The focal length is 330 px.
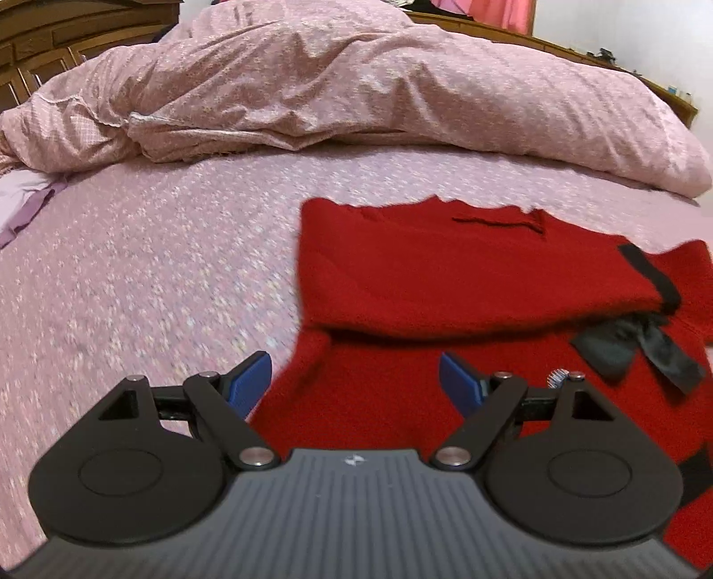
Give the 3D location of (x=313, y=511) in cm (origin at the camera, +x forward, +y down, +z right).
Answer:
(4.5, 3.8, -0.7)

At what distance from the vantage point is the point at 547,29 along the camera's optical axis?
1757 mm

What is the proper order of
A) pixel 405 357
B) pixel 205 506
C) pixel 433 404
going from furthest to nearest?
1. pixel 405 357
2. pixel 433 404
3. pixel 205 506

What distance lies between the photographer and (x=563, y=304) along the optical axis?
0.228 metres

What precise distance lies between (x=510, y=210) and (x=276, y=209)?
282mm

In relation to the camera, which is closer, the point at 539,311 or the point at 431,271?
the point at 539,311

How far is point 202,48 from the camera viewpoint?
1.349ft

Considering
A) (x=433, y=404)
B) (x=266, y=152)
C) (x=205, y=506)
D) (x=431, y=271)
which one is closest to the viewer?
(x=205, y=506)

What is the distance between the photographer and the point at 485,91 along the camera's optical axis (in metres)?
0.439

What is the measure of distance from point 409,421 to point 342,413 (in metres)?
0.041

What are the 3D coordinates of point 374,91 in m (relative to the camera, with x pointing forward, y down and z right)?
(0.430, -0.275, 0.027)

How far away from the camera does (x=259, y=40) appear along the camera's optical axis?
1.349 ft

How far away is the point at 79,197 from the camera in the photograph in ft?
1.365

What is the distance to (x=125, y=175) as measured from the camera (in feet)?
1.531

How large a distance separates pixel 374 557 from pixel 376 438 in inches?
5.90

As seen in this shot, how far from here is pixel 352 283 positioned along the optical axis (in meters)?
0.248

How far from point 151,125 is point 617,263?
2.240 feet

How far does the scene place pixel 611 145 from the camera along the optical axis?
464 millimetres

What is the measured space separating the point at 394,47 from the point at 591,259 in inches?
17.21

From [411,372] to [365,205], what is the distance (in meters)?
0.208

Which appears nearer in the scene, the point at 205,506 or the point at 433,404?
the point at 205,506

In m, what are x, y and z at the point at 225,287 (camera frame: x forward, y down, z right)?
(0.276, 0.006, -0.113)

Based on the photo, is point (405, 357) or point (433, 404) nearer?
point (433, 404)
